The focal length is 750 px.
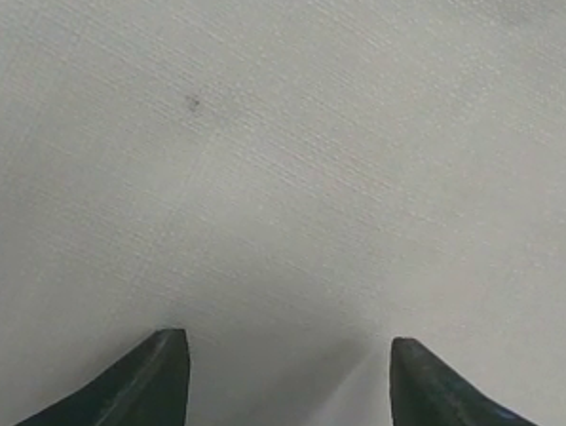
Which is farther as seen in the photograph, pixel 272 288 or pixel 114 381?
pixel 272 288

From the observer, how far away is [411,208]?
0.529ft

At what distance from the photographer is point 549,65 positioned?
166 mm

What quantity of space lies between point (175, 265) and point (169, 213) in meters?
0.010

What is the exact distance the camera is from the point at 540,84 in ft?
0.547

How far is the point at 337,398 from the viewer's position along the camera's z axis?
0.165 metres

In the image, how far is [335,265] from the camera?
15.8cm

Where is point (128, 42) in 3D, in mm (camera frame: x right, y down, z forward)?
(-28, -31, 137)

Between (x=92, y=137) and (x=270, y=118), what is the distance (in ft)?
0.112

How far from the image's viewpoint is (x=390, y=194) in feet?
0.521

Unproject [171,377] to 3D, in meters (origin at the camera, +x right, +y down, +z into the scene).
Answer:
(-0.020, 0.029, 0.132)

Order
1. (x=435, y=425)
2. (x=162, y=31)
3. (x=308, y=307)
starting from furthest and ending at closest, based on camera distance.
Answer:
(x=308, y=307)
(x=162, y=31)
(x=435, y=425)

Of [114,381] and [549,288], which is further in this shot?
[549,288]

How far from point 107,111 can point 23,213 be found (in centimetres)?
2.4

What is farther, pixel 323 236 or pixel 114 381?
pixel 323 236

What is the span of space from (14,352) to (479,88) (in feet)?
0.359

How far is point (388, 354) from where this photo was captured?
16.7cm

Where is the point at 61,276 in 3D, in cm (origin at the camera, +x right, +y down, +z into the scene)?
(-4.1, 1.2, 14.0)

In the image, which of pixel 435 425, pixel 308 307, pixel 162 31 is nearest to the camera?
pixel 435 425

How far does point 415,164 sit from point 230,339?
0.054 m

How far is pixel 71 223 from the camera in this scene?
13.9cm

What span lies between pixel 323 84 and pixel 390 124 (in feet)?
0.056

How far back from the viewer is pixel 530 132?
0.169 m
